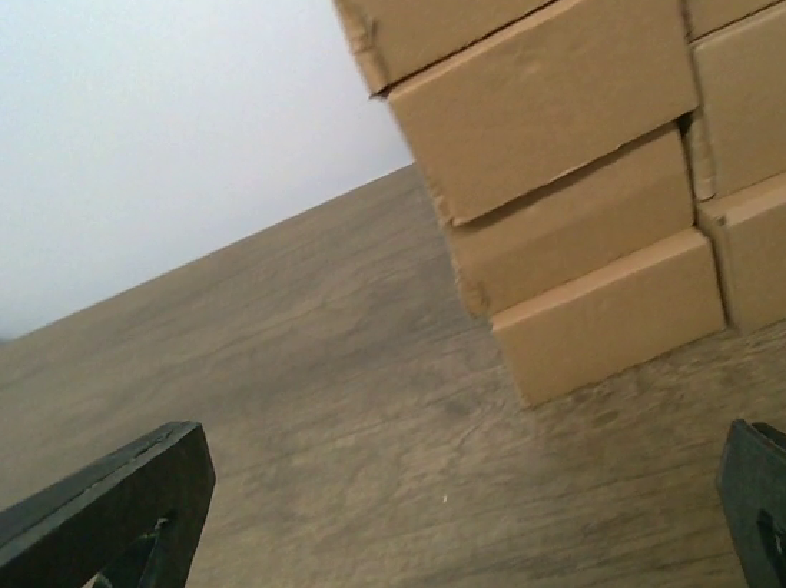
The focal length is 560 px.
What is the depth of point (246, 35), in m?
0.469
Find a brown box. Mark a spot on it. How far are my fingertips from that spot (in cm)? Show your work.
Where the fingertips would meet: pixel (464, 457), depth ≈ 9.5 cm
Brown box: pixel (590, 73), depth ≈ 17.2 cm
Ahead = object depth - fingertip depth = 17.2 - 9.5 = 7.7 cm
Right of the fingertips ≈ 4.0 cm
Down from the fingertips ≈ -9.1 cm
Straight-line distance = √(ahead² + right² + down²) = √(7.7² + 4.0² + (-9.1)²) = 12.6 cm
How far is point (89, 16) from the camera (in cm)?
44.6
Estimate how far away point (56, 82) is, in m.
0.470
